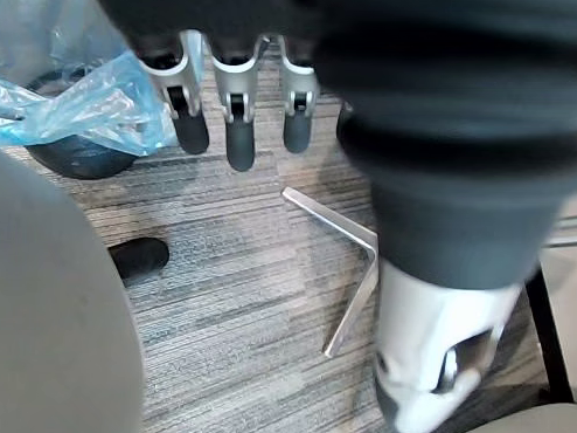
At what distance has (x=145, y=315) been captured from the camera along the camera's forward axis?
0.560 metres

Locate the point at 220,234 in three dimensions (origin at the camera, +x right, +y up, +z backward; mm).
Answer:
(-123, -32, -632)

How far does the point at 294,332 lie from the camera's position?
0.665 metres

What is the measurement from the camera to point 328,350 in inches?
26.42

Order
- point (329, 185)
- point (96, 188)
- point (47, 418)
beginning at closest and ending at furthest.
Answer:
point (47, 418), point (96, 188), point (329, 185)

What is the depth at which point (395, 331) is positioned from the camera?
0.070 metres

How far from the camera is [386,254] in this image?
0.210ft

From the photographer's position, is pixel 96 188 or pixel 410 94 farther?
pixel 96 188

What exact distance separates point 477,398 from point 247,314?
0.549 metres

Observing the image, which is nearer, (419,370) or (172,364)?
(419,370)

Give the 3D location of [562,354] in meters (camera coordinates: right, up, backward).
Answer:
(0.595, -0.299, -0.778)

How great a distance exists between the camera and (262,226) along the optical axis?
0.667 m

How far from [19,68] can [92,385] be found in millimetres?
487

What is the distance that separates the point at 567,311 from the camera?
760 millimetres

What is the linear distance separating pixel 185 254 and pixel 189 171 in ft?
0.482

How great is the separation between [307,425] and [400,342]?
2.240ft

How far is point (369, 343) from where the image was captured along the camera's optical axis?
0.727 meters
